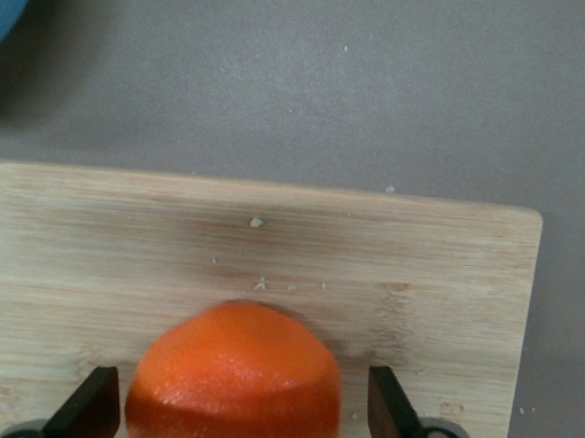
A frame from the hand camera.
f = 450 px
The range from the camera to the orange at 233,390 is 5.2 in.
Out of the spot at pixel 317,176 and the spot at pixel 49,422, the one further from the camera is the spot at pixel 317,176.
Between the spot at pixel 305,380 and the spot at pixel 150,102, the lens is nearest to the spot at pixel 305,380.
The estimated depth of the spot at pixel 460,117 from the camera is 7.3 in.
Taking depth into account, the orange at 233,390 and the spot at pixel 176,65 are 4.9 in apart.
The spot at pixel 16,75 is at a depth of 6.8 in.
